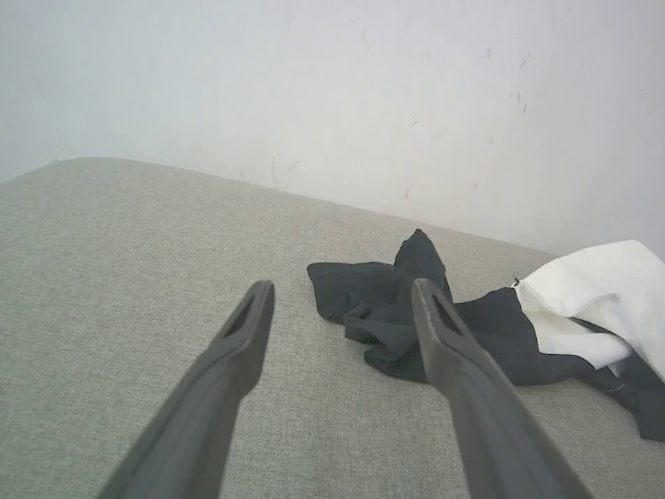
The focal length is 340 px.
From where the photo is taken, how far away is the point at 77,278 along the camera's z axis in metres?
0.27

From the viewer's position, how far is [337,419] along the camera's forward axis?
21.6 cm

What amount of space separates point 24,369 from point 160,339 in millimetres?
75

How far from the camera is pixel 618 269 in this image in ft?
1.05

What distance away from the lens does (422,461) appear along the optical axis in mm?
206

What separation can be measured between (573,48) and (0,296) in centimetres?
77.3

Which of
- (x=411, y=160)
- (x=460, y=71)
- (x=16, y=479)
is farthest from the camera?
(x=411, y=160)

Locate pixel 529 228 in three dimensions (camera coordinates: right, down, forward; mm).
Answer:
(412, -43, 689)

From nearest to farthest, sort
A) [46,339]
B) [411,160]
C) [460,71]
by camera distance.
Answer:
[46,339]
[460,71]
[411,160]

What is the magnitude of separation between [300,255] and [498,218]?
506 millimetres

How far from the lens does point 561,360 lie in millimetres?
256

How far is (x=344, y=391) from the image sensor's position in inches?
9.05

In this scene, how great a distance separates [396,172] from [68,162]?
0.52 meters

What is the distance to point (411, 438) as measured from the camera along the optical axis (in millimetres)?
214

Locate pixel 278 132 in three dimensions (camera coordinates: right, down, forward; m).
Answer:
(-0.100, -0.213, 0.625)

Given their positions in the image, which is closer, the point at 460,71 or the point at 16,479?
the point at 16,479

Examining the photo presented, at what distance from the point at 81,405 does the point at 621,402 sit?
0.39m

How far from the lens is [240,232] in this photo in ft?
1.20

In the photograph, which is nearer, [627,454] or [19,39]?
[627,454]

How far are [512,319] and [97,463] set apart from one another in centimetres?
28.7

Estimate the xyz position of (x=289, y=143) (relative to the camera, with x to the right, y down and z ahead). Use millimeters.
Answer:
(-81, -195, 636)

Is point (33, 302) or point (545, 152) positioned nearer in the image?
point (33, 302)

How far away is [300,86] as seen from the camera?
582 mm
